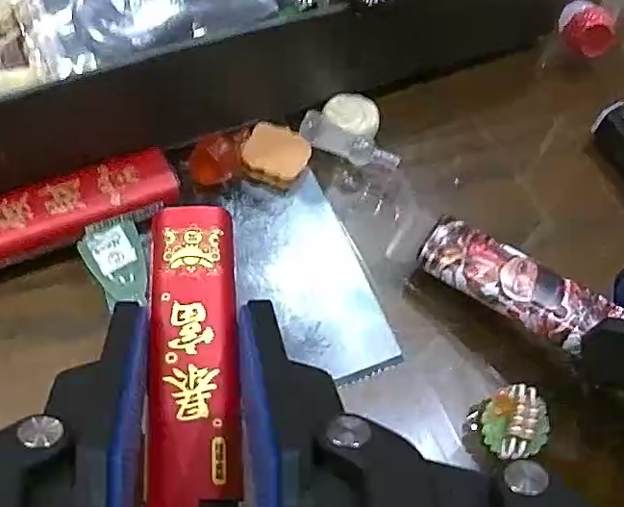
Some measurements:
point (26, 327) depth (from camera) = 13.9 cm
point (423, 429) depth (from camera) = 14.9 cm
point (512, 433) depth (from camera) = 14.6 cm
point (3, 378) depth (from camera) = 13.1 cm
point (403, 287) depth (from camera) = 16.9 cm
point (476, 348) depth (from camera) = 16.4 cm
